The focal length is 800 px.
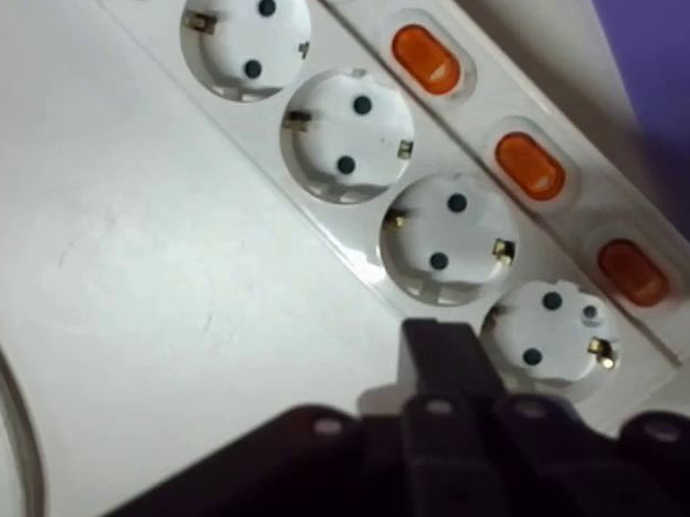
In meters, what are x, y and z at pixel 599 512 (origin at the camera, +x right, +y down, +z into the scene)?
(0.030, 0.030, 0.096)

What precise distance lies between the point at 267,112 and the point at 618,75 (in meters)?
0.110

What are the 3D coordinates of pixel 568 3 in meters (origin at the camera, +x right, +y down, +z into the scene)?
(0.069, -0.079, 0.256)

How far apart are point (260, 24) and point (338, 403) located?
0.135 metres

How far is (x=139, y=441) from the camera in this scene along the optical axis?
30.8 cm

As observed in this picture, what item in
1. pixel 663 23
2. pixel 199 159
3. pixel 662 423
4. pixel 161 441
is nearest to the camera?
pixel 662 423

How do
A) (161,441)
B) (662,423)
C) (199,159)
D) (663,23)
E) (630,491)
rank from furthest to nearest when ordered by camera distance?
(161,441) > (199,159) > (663,23) > (662,423) > (630,491)

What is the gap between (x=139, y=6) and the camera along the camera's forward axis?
9.29 inches

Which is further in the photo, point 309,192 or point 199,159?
point 199,159

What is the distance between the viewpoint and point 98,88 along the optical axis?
283mm

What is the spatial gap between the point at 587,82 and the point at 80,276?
190 mm

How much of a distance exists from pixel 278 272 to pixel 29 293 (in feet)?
0.324

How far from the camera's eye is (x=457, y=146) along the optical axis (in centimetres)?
23.2

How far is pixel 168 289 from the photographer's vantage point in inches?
11.58

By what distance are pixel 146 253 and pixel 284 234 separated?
5.3cm

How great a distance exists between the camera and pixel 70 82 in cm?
28.4

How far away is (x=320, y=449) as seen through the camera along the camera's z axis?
0.113 meters

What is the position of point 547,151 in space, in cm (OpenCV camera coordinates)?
(5.7, -3.0, 23.2)

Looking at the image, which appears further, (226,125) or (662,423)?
(226,125)

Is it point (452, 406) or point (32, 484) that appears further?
point (32, 484)

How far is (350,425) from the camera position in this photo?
0.397ft

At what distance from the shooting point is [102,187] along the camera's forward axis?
0.951ft
